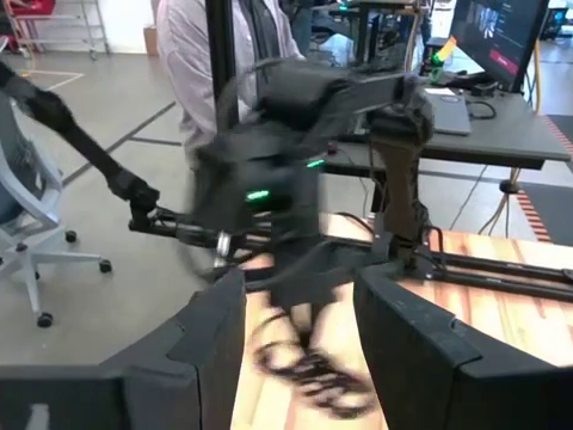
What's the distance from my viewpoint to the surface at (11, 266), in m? Maybe 1.763 metres.
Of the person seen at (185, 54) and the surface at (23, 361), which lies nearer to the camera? The person seen at (185, 54), I think.
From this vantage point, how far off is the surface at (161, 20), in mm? 1033 millimetres or so.
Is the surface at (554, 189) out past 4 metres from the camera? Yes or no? no
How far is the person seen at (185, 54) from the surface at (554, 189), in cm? That's roughly 276.2 centimetres.
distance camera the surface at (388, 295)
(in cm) 8.9 centimetres, roughly.
